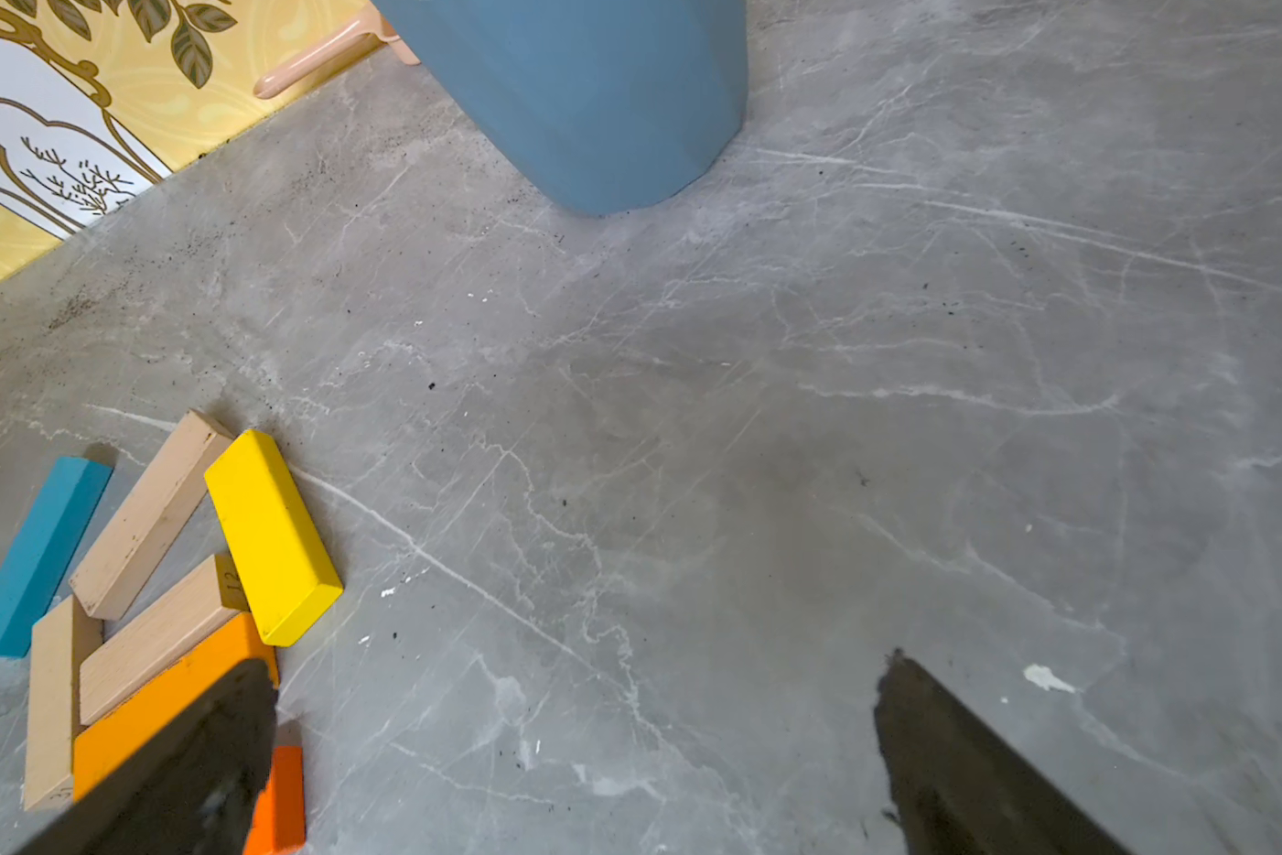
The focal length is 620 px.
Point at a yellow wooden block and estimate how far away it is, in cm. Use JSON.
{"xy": [288, 576], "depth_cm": 24.6}
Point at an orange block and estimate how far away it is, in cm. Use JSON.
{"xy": [276, 831], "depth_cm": 20.5}
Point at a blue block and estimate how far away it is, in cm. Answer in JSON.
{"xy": [44, 546], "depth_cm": 31.4}
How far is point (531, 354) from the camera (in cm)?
27.0
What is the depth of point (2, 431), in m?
0.40
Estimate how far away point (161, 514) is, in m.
0.29
